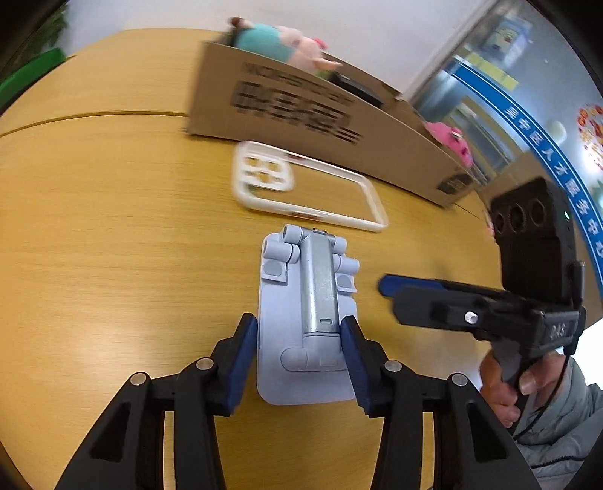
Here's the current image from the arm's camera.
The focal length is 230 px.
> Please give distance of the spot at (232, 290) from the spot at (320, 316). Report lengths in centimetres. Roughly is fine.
~5 cm
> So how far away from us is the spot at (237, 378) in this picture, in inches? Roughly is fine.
~3 in
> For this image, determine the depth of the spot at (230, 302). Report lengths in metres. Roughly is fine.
~0.13 m
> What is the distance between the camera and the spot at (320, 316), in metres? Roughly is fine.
~0.12 m
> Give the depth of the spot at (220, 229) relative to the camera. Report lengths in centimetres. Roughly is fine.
~15 cm
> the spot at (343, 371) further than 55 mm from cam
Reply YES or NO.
YES
